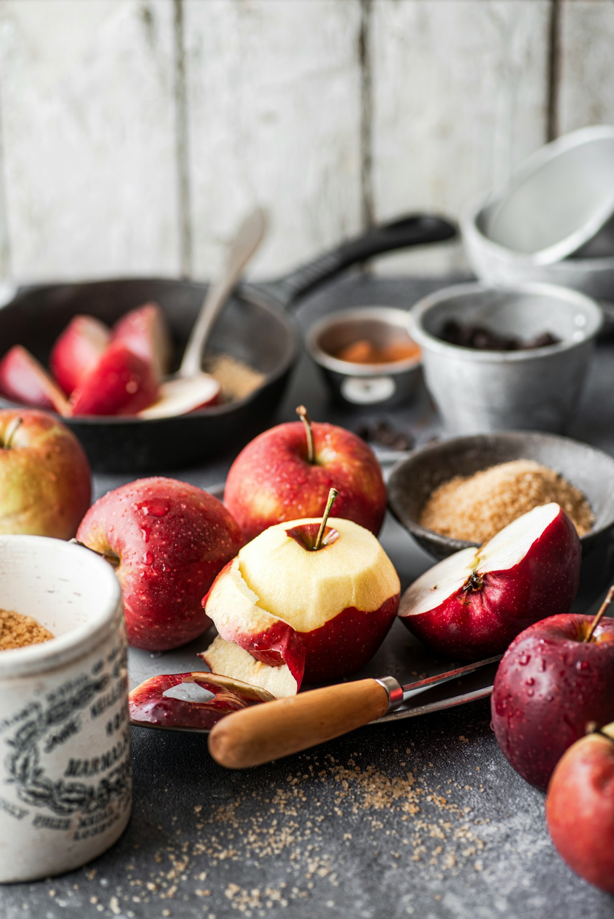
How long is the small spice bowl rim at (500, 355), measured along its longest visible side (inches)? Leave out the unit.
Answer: 4.2
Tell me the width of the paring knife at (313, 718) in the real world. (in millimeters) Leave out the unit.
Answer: 19
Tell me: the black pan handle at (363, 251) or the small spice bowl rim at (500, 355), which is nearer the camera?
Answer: small spice bowl rim
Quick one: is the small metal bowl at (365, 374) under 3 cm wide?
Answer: Nope
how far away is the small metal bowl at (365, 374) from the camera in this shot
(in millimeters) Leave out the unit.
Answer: 818
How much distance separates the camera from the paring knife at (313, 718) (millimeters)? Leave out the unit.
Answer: 536
